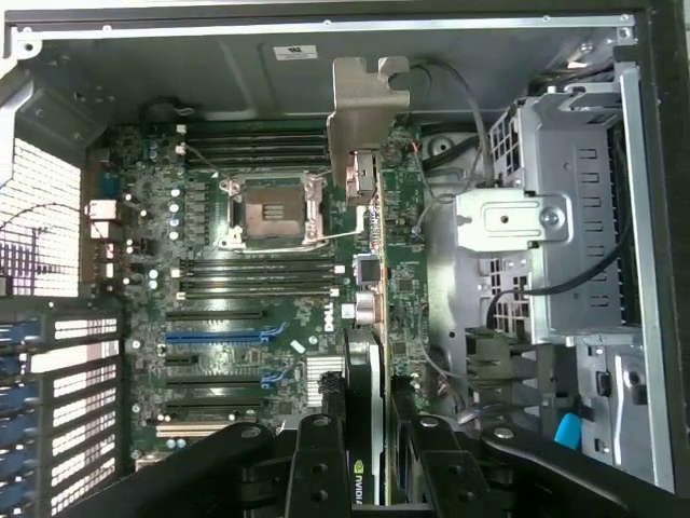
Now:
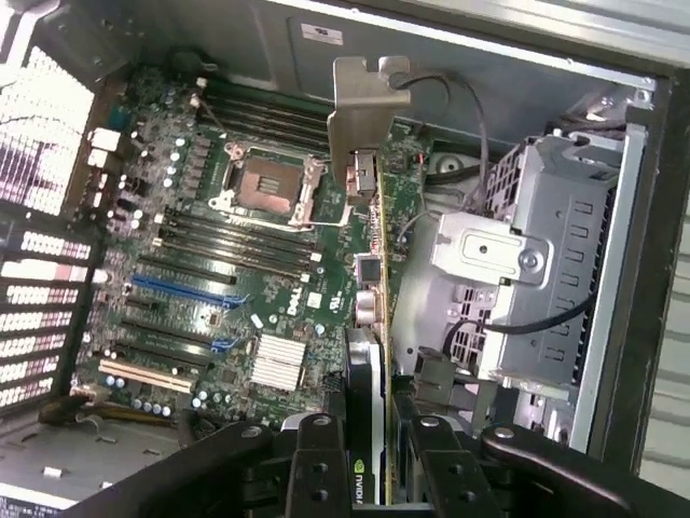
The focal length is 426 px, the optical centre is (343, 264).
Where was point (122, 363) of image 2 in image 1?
[177, 423]
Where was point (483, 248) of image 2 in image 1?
[504, 218]
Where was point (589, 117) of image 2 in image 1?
[570, 66]
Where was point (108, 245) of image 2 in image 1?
[131, 312]
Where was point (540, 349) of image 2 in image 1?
[584, 300]
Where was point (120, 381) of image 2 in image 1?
[180, 441]
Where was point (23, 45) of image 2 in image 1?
[8, 141]
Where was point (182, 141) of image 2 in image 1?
[177, 191]
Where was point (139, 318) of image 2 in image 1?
[182, 375]
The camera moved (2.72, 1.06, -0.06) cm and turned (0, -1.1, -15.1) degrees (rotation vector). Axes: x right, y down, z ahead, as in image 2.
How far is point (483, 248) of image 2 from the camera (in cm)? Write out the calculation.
Match in image 1: (504, 218)
Lens distortion: small
Corrected for the turn = (504, 218) rotated by (0, 1.1, 15.1) degrees = (520, 263)
Disparity in x = 520 - 483 = 37 px
Pixels from centre = 520 - 343 = 177 px
Depth = (focal length · move right - pixels from centre · move ahead) / disparity = (426 · 2.72 - 177 · (-0.06)) / 37 = (1158.72 - (-10.62)) / 37 = 1169.34 / 37 = 31.6 cm
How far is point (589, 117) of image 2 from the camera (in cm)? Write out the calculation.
Match in image 1: (570, 66)
Lens distortion: small
Corrected for the turn = (570, 66) rotated by (0, 1.1, 15.1) degrees = (625, 132)
Disparity in x = 625 - 589 = 36 px
Pixels from centre = 625 - 343 = 282 px
Depth = (focal length · move right - pixels from centre · move ahead) / disparity = (426 · 2.72 - 282 · (-0.06)) / 36 = (1158.72 - (-16.92)) / 36 = 1175.64 / 36 = 32.7 cm
